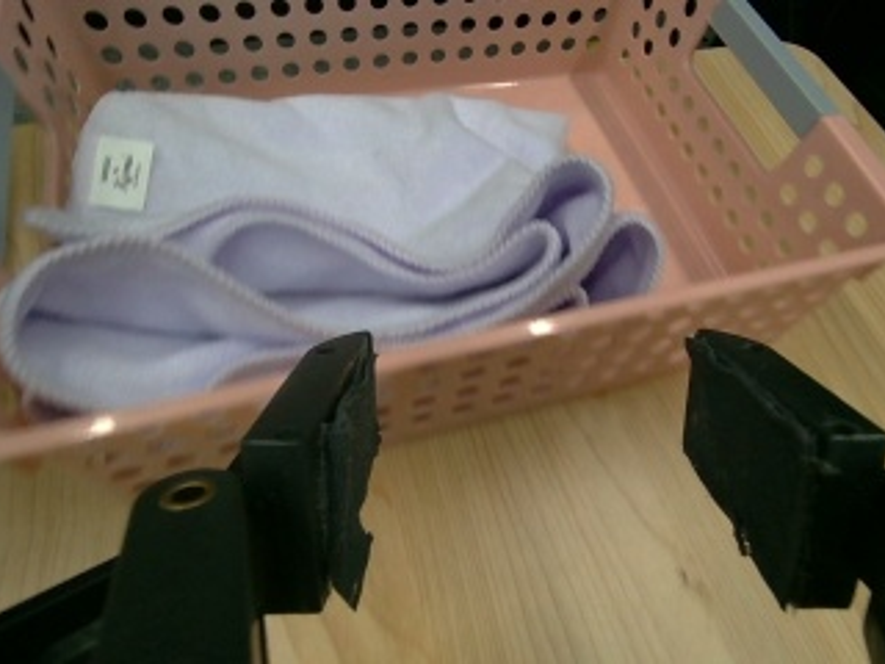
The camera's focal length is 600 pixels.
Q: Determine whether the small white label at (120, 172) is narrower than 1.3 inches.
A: yes
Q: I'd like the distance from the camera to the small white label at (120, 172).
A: Roughly 0.224 metres from the viewpoint.
